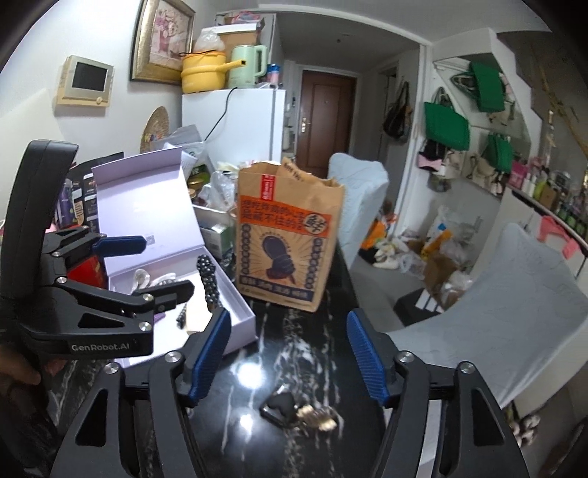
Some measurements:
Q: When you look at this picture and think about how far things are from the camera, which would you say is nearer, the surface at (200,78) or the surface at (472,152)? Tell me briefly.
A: The surface at (200,78) is closer.
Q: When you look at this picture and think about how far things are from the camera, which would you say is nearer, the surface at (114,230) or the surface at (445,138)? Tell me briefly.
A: The surface at (114,230) is closer.
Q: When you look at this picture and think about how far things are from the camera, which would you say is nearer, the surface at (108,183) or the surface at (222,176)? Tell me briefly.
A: The surface at (108,183) is closer.
